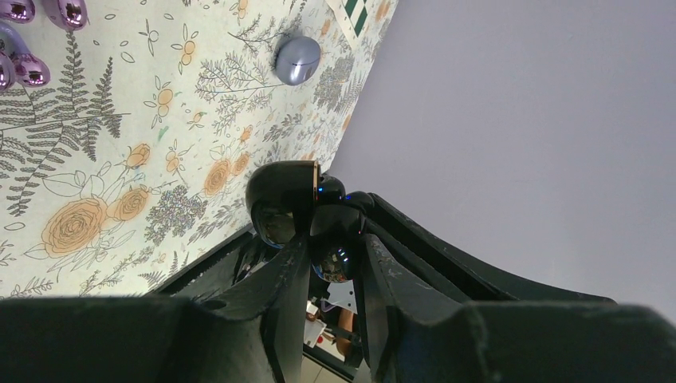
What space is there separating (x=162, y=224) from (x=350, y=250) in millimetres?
228

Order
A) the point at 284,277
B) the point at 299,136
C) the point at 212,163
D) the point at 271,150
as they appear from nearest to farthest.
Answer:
the point at 284,277 → the point at 212,163 → the point at 271,150 → the point at 299,136

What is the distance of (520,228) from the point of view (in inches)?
30.75

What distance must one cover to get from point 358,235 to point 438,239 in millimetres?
50

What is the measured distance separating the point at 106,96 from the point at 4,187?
6.5cm

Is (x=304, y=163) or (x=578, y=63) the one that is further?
(x=578, y=63)

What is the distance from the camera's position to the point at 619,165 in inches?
27.05

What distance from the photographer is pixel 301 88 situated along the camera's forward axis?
0.444 m

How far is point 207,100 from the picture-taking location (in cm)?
27.3

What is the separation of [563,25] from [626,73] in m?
0.147

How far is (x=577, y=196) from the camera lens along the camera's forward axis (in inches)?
28.62

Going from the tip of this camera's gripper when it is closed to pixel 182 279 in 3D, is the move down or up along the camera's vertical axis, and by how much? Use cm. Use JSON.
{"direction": "down", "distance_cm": 7.7}

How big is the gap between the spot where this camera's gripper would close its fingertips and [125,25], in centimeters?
15.8

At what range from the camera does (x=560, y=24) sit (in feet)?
2.117

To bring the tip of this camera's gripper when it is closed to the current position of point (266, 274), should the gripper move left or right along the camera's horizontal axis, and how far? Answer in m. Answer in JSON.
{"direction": "left", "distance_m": 0.018}

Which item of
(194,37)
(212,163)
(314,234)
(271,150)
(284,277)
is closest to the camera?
(284,277)

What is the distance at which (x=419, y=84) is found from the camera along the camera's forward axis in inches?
29.41

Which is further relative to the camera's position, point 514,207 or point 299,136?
point 514,207

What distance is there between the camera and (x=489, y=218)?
2.605 feet

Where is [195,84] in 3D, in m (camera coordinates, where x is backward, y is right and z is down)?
(-0.251, -0.106, -0.081)

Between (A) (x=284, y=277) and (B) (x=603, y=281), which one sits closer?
(A) (x=284, y=277)

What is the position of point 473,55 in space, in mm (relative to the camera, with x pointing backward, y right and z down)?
(-701, 277, -287)

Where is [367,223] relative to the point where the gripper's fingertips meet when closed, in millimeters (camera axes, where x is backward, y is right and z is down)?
(-5, 15, -6)

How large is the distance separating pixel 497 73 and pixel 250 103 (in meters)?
0.571

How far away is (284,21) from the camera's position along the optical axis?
1.061 feet

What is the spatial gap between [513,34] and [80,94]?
0.738 metres

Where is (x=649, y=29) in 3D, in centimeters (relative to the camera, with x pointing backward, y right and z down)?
(-61.2, 55.7, -29.7)
